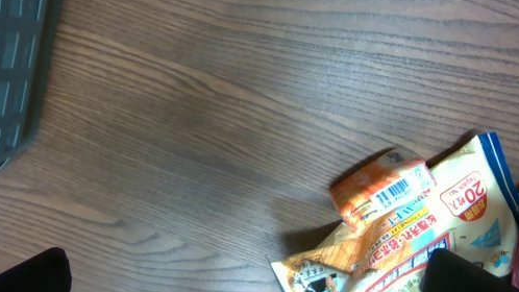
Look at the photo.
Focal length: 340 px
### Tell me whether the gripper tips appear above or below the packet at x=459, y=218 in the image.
below

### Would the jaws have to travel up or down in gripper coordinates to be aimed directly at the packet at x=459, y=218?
down

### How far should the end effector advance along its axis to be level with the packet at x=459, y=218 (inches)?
about 6.6 inches

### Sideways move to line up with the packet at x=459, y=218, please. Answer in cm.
right: 19.1 centimeters

